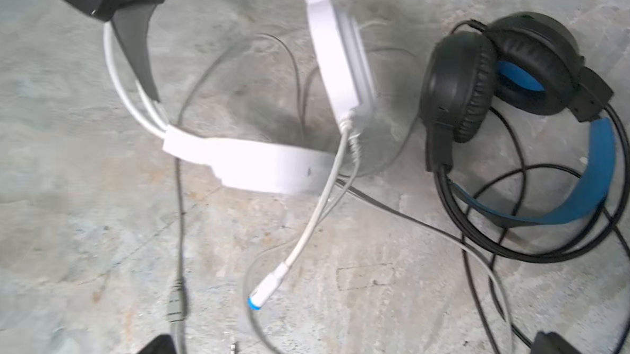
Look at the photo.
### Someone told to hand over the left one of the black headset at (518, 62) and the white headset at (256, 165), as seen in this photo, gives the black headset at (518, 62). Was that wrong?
Yes

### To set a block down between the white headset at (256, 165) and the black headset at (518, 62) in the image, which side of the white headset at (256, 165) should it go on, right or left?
Right

